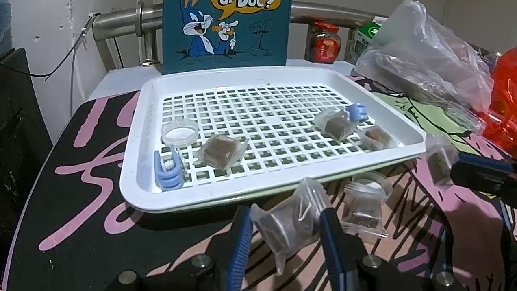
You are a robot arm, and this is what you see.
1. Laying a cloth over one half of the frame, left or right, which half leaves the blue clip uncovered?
right
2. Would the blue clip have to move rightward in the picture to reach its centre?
yes
